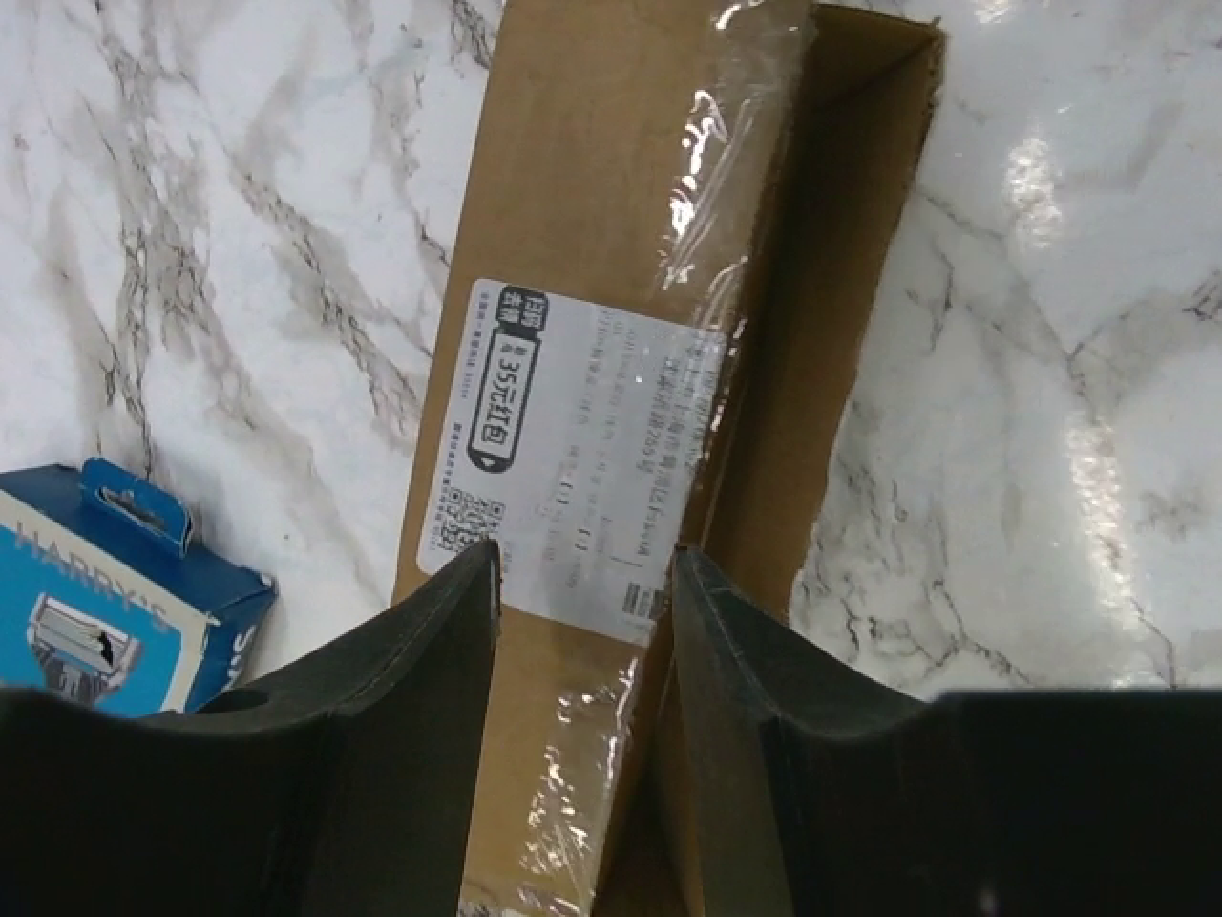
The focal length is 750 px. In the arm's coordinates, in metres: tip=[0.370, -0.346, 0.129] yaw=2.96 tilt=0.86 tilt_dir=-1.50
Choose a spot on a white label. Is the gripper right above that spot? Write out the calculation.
White label: at (579, 405)
Going straight down, the gripper lands at: (624, 541)
Gap right in the picture ~ -0.010 m
Gap up in the picture ~ 0.032 m
Picture right, in the arm's axes = (cos(yaw), sin(yaw)) = (cos(2.96), sin(2.96)) = (-0.984, 0.181)
Picture up, in the arm's axes = (-sin(yaw), cos(yaw)) = (-0.181, -0.984)
Move = gap right * picture right + gap up * picture up = -0.010 * (-0.984, 0.181) + 0.032 * (-0.181, -0.984) = (0.004, -0.033) m
Target = tip + move = (0.370, -0.346) + (0.004, -0.033) = (0.374, -0.379) m
Length of the move = sqrt(0.004**2 + (-0.033)**2) = 0.033 m
Lined up (within 0.02 m)? 0.033 >= 0.02, so no
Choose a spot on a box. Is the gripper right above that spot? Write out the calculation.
Box: at (125, 619)
Going straight down, the gripper lands at: (624, 541)
Gap right in the picture ~ -0.208 m
Gap up in the picture ~ -0.043 m
Picture right, in the arm's axes = (cos(yaw), sin(yaw)) = (cos(2.96), sin(2.96)) = (-0.984, 0.181)
Picture up, in the arm's axes = (-sin(yaw), cos(yaw)) = (-0.181, -0.984)
Move = gap right * picture right + gap up * picture up = -0.208 * (-0.984, 0.181) + (-0.043) * (-0.181, -0.984) = (0.212, 0.005) m
Target = tip + move = (0.370, -0.346) + (0.212, 0.005) = (0.582, -0.341) m
Length of the move = sqrt(0.212**2 + 0.005**2) = 0.212 m
Lined up (within 0.02 m)? 0.212 >= 0.02, so no
